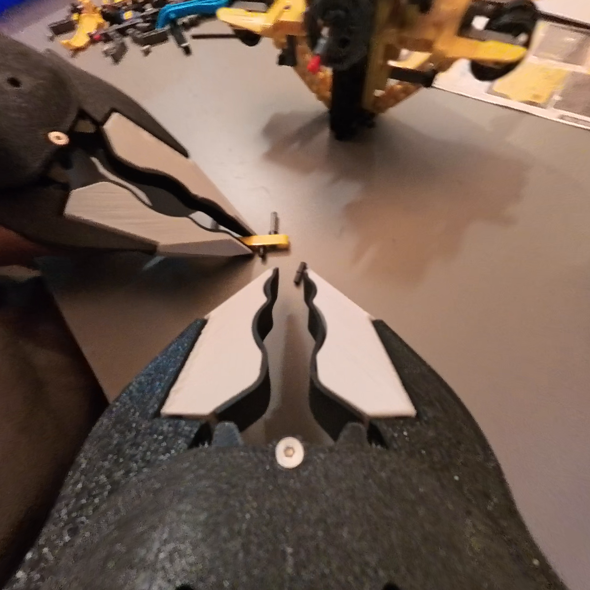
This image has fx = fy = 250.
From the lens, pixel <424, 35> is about 144mm away.
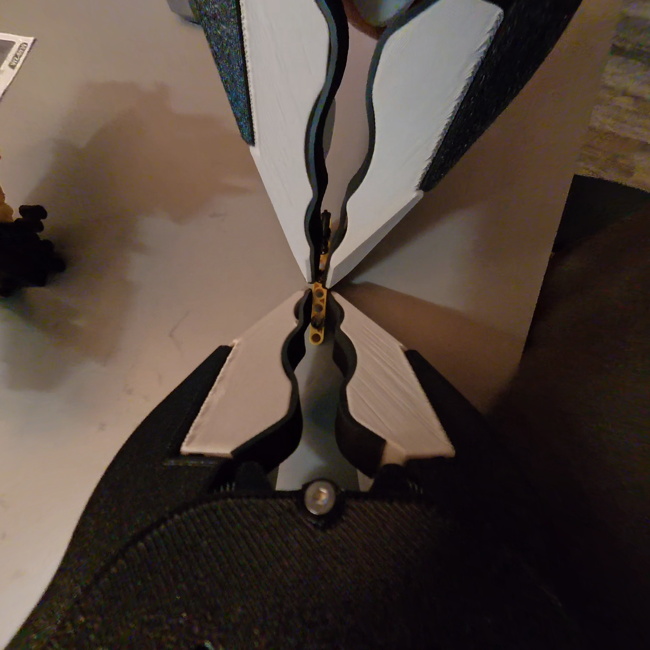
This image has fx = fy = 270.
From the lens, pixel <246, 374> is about 85mm away.
